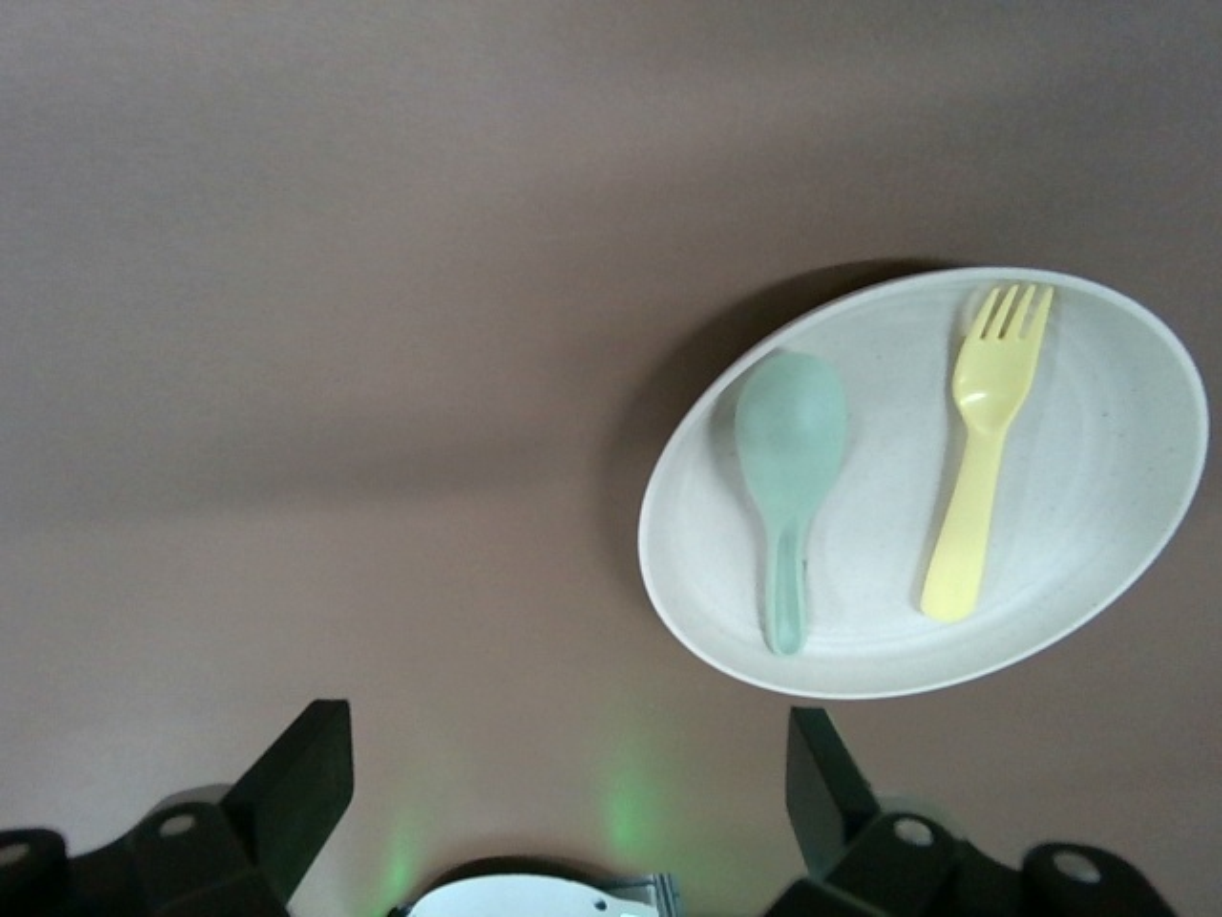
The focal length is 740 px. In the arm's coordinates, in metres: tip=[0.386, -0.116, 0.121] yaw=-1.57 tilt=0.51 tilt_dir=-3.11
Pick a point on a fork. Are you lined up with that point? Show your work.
Fork: at (995, 371)
Going straight down, the gripper lands at: (580, 438)
Gap right in the picture ≈ 0.142 m
Gap up in the picture ≈ 0.028 m
Picture right, in the arm's axes = (cos(yaw), sin(yaw)) = (cos(-1.57), sin(-1.57)) = (0.001, -1.000)
Picture up, in the arm's axes = (-sin(yaw), cos(yaw)) = (1.000, 0.001)
Move = gap right × picture right + gap up × picture up = 0.142 × (0.001, -1.000) + 0.028 × (1.000, 0.001) = (0.028, -0.142) m
Target = tip + move = (0.386, -0.116) + (0.028, -0.142) = (0.414, -0.258) m
Distance to move = √(0.028² + (-0.142)²) = 0.145 m
Lined up (within 0.02 m)? 0.145 ≥ 0.02, so no
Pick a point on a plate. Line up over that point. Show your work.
Plate: at (1110, 434)
Going straight down, the gripper lands at: (580, 438)
Gap right in the picture ≈ 0.194 m
Gap up in the picture ≈ 0.000 m
Picture right, in the arm's axes = (cos(yaw), sin(yaw)) = (cos(-1.57), sin(-1.57)) = (0.001, -1.000)
Picture up, in the arm's axes = (-sin(yaw), cos(yaw)) = (1.000, 0.001)
Move = gap right × picture right + gap up × picture up = 0.194 × (0.001, -1.000) + 0.000 × (1.000, 0.001) = (0.000, -0.194) m
Target = tip + move = (0.386, -0.116) + (0.000, -0.194) = (0.386, -0.310) m
Distance to move = √(0.000² + (-0.194)²) = 0.194 m
Already lined up (within 0.02 m)? 0.194 ≥ 0.02, so no
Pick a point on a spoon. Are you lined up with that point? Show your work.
Spoon: at (791, 415)
Going straight down, the gripper lands at: (580, 438)
Gap right in the picture ≈ 0.072 m
Gap up in the picture ≈ 0.018 m
Picture right, in the arm's axes = (cos(yaw), sin(yaw)) = (cos(-1.57), sin(-1.57)) = (0.001, -1.000)
Picture up, in the arm's axes = (-sin(yaw), cos(yaw)) = (1.000, 0.001)
Move = gap right × picture right + gap up × picture up = 0.072 × (0.001, -1.000) + 0.018 × (1.000, 0.001) = (0.018, -0.072) m
Target = tip + move = (0.386, -0.116) + (0.018, -0.072) = (0.404, -0.188) m
Distance to move = √(0.018² + (-0.072)²) = 0.074 m
Lined up (within 0.02 m)? 0.074 ≥ 0.02, so no
